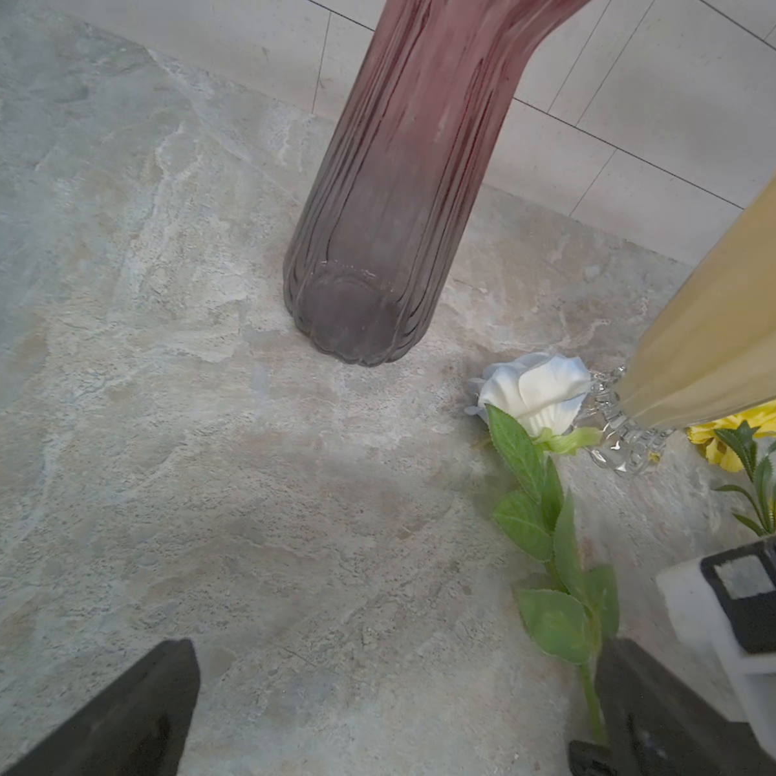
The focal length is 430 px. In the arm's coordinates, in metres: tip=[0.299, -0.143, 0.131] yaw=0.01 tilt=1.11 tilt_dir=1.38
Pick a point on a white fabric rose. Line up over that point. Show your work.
White fabric rose: pixel (535, 386)
Where the gripper would land: (300, 687)
Error right in the picture ≈ 0.127 m
Error up in the picture ≈ 0.158 m
Picture right, in the arm's axes = (cos(yaw), sin(yaw)) = (cos(0.01), sin(0.01)) = (1.000, 0.010)
Picture up, in the arm's axes = (-sin(yaw), cos(yaw)) = (-0.010, 1.000)
Move = error right × picture right + error up × picture up = 0.127 × (1.000, 0.010) + 0.158 × (-0.010, 1.000) = (0.125, 0.159) m
Goal = tip + move = (0.299, -0.143) + (0.125, 0.159) = (0.424, 0.016) m
Length of the move = √(0.125² + 0.159²) = 0.202 m
Lined up to begin with (within 0.02 m)? 0.202 ≥ 0.02, so no
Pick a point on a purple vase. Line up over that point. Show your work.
Purple vase: pixel (401, 173)
Where the gripper would land: (300, 687)
Error right in the picture ≈ 0.001 m
Error up in the picture ≈ 0.183 m
Picture right, in the arm's axes = (cos(yaw), sin(yaw)) = (cos(0.01), sin(0.01)) = (1.000, 0.010)
Picture up, in the arm's axes = (-sin(yaw), cos(yaw)) = (-0.010, 1.000)
Move = error right × picture right + error up × picture up = 0.001 × (1.000, 0.010) + 0.183 × (-0.010, 1.000) = (-0.001, 0.183) m
Goal = tip + move = (0.299, -0.143) + (-0.001, 0.183) = (0.298, 0.040) m
Length of the move = √((-0.001)² + 0.183²) = 0.183 m
Lined up to begin with (within 0.02 m)? 0.183 ≥ 0.02, so no
